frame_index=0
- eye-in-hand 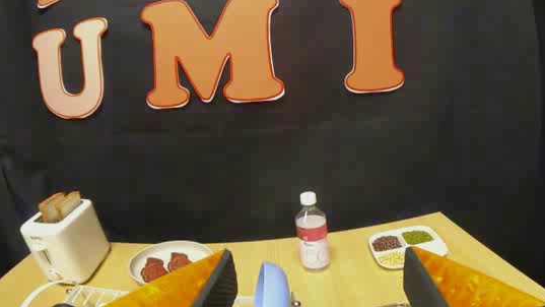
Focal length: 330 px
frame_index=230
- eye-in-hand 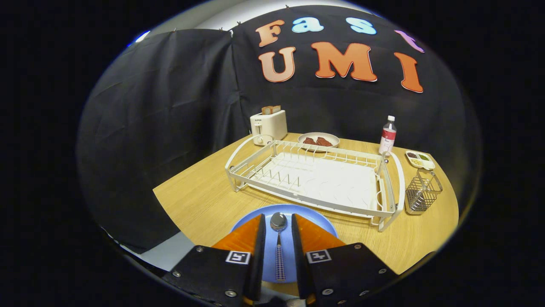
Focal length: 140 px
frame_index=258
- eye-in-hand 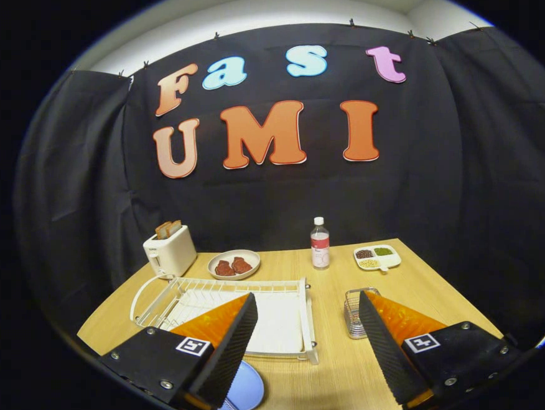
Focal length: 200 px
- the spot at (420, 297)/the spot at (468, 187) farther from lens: the spot at (468, 187)
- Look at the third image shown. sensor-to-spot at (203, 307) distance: 17.8 inches
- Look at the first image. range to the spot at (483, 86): 29.2 inches
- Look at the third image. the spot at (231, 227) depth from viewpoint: 35.3 inches
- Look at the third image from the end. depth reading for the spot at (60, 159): 33.6 inches
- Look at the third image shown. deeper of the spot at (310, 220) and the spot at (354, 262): the spot at (310, 220)
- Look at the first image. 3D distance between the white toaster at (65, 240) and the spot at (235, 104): 20.8 inches
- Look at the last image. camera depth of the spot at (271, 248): 34.8 inches
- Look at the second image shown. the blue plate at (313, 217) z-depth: 9.6 inches
